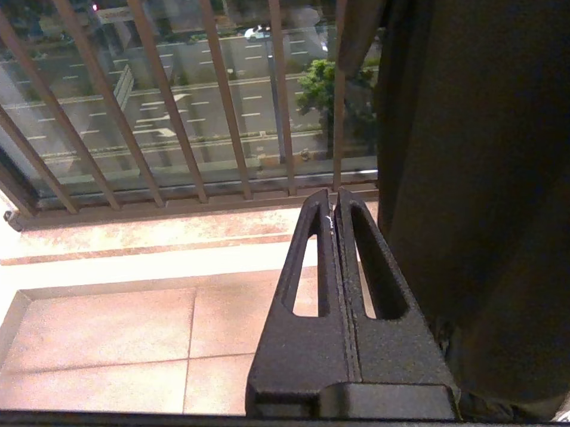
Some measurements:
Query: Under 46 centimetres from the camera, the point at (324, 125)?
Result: no
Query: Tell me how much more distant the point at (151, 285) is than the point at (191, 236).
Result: roughly 19.2 centimetres
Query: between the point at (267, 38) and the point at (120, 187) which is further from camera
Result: the point at (120, 187)
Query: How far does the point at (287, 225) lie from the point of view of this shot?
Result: roughly 114.9 centimetres
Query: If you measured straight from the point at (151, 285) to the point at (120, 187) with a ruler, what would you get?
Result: roughly 37.3 centimetres
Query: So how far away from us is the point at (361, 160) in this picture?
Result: roughly 110.7 centimetres
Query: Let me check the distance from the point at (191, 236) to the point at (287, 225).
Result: roughly 28.2 centimetres
